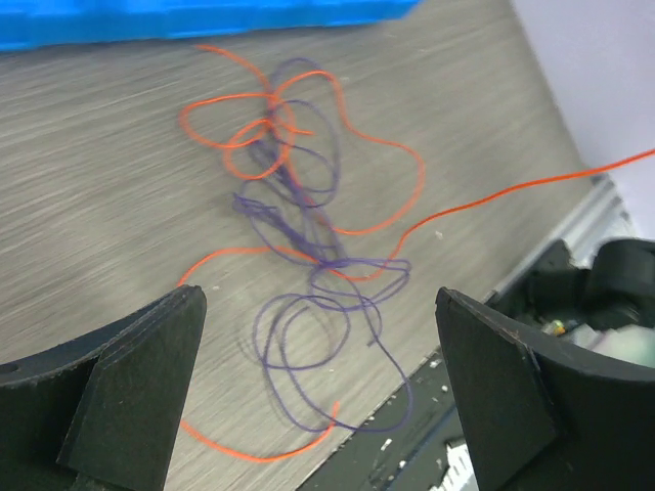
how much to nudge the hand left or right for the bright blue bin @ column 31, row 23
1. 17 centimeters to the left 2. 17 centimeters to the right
1.
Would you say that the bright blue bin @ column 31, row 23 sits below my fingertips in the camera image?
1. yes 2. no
2.
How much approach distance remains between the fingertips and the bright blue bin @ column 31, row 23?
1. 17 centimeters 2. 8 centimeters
1.
